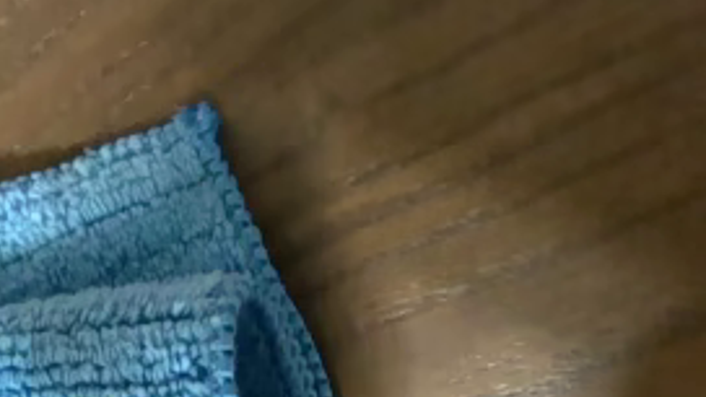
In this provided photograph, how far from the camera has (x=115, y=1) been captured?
13.3cm

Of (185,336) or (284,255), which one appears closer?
(185,336)

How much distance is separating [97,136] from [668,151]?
0.273 feet

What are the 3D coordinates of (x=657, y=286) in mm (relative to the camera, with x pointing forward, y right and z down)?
(110, 36, 11)

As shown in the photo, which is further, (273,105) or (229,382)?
(273,105)

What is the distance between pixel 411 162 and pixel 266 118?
0.074 feet

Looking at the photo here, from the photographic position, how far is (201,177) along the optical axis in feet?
0.412

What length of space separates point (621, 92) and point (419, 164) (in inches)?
1.01

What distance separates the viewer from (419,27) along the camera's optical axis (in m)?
0.118

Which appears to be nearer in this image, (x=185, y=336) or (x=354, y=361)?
(x=185, y=336)

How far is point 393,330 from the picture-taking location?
0.121 m

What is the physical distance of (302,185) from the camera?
0.409 ft

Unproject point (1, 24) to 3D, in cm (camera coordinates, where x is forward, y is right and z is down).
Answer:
(14.1, -6.1, -3.1)

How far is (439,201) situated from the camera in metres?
0.118

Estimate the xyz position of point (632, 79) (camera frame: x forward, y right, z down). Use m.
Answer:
(0.110, 0.032, -0.014)

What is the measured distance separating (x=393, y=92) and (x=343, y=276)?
27 millimetres

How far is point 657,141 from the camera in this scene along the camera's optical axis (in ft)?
0.359

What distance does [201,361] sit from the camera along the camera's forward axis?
10.0 cm

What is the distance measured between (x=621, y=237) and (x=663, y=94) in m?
0.017

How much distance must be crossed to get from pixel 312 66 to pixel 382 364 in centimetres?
4.4

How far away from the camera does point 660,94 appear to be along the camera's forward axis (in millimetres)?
109
